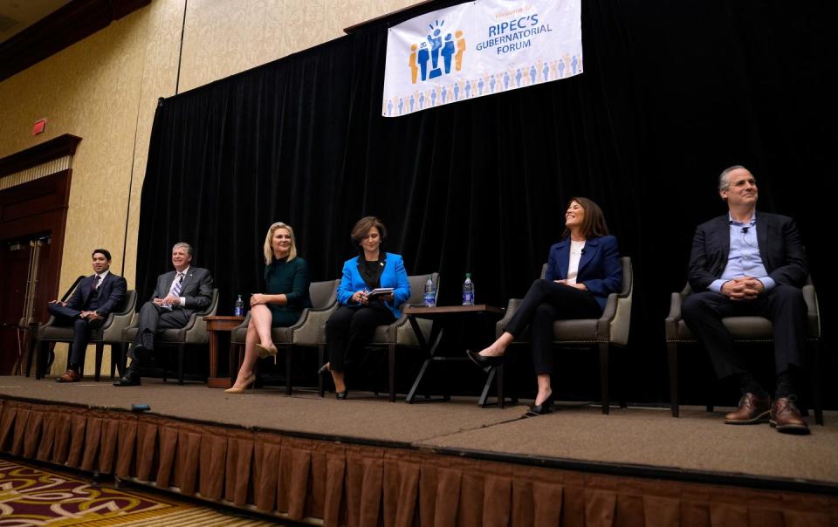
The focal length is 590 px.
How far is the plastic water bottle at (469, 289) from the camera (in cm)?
347.1
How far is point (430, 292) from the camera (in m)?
3.53
